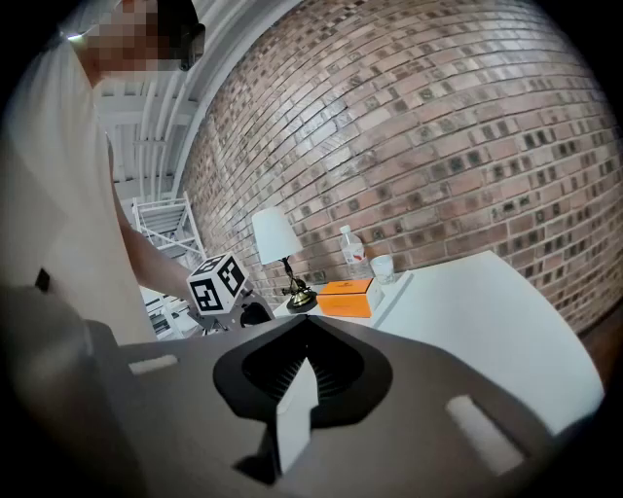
Compute the depth of the spot at x=271, y=258 in camera coordinates.
=> Around 51.0 centimeters.
